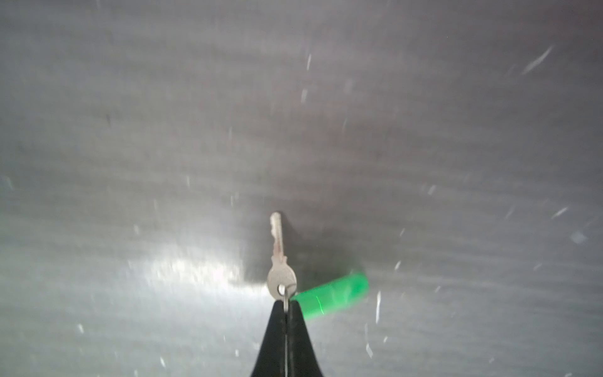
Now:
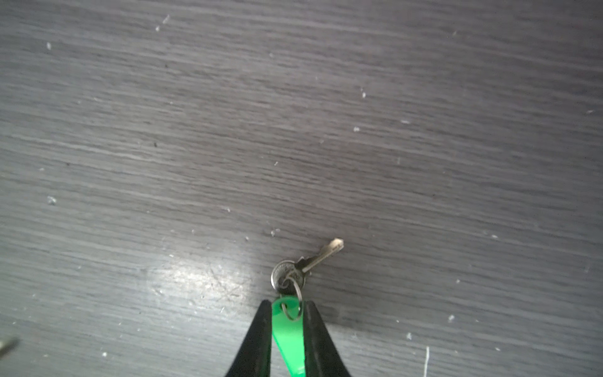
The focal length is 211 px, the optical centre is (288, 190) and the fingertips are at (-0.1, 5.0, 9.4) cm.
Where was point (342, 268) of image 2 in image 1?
[299, 228]
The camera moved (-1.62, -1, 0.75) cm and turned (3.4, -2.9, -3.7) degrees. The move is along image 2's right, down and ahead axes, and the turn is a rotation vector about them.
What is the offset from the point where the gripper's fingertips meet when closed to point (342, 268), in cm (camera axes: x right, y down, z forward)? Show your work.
In image 1: (299, 228)
Lens distortion: small
Corrected for the turn = (299, 228) rotated by (-3.4, 2.9, 3.7) degrees = (307, 242)
Parallax in x = 307 - 342 = -35 px
Pixels from centre = 307 - 288 = 19 px
Depth = (focal length * move right - pixels from centre * move ahead) / parallax = (211 * (-1.62) - 19 * 0.75) / (-35) = (-341.82 - 14.25) / (-35) = -356.07 / (-35) = 10.2 cm
Right of the camera ~ 2.6 cm
Down from the camera ~ 3.5 cm
From the fingertips = (right, down, depth) - fingertips = (2.6, 3.5, 10.2) - (-0.1, 5.0, 9.4) = (2.7, -1.5, 0.8) cm
Would closing now pinch that exact spot? maybe
